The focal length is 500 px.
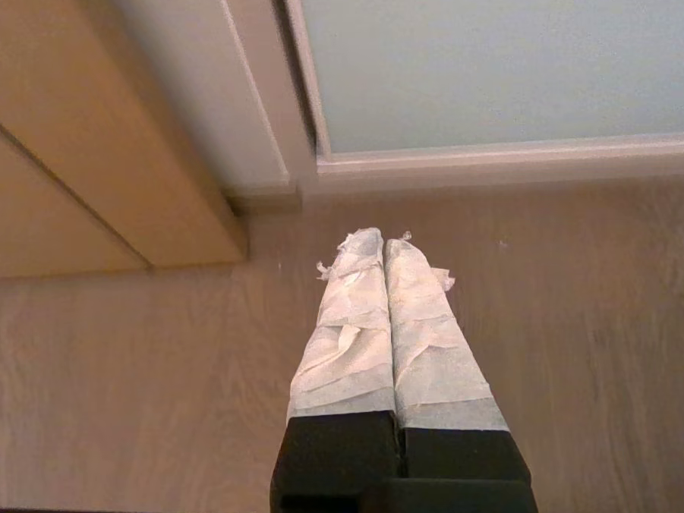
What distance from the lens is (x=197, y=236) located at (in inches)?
26.72

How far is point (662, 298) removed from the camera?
2.261ft

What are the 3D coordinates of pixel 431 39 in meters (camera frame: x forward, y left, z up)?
(0.570, -0.102, 0.248)

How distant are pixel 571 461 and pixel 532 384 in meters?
0.10

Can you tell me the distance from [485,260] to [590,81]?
0.27m

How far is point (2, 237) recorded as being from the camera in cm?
66.7

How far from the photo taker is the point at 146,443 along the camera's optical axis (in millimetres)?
672

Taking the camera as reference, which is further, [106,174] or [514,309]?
[514,309]

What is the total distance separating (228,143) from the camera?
0.68m

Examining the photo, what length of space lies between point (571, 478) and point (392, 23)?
1.909ft

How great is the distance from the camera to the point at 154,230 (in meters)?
0.66

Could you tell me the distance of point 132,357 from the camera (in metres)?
0.73

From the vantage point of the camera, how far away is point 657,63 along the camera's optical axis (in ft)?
1.99

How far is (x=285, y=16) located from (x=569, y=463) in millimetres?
630

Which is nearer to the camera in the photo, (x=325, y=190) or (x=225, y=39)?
(x=225, y=39)

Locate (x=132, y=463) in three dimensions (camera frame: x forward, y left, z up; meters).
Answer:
(0.663, 0.290, -0.286)
